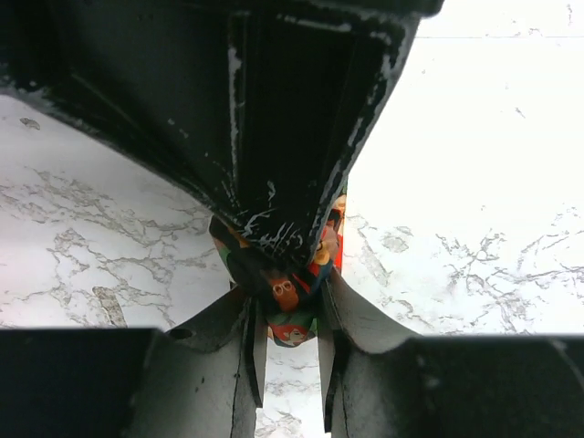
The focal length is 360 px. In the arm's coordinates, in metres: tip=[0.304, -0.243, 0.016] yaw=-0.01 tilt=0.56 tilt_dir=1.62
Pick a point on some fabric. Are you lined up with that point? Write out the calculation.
Fabric: pixel (286, 289)
Where the gripper would land: (293, 265)
Offset right in the image ≈ 0.000 m
Offset up in the image ≈ 0.008 m (as if seen from straight overhead; perspective puts the point's pixel below the landing spot)
Image right, in the arm's axes = (cos(yaw), sin(yaw)) = (cos(-0.01), sin(-0.01)) = (1.000, -0.010)
Image up, in the arm's axes = (-sin(yaw), cos(yaw)) = (0.010, 1.000)
Move = offset right × image right + offset up × image up = 0.000 × (1.000, -0.010) + 0.008 × (0.010, 1.000) = (0.000, 0.008) m
Target = tip + move = (0.304, -0.243) + (0.000, 0.008) = (0.304, -0.235) m
Length of the move = √(0.000² + 0.008²) = 0.008 m
Lined up (within 0.02 m)? 0.008 < 0.02, so yes
